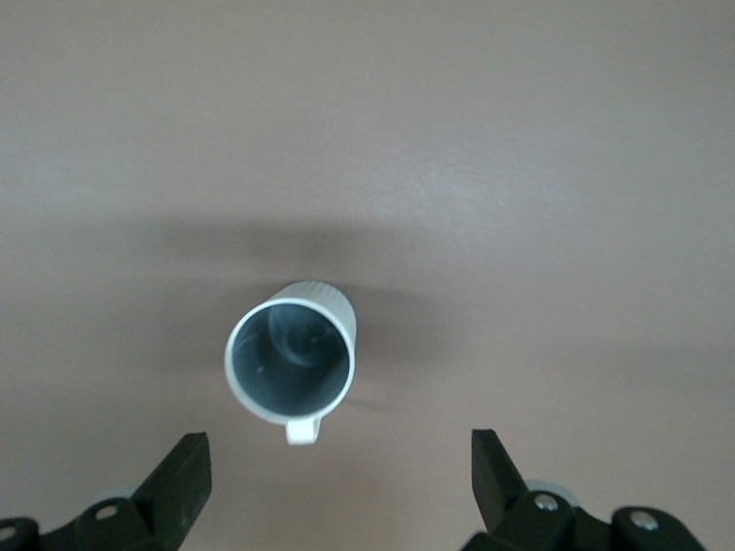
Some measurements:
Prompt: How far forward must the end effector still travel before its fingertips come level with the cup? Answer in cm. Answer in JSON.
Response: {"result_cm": 21.3}

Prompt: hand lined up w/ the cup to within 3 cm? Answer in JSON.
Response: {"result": false}

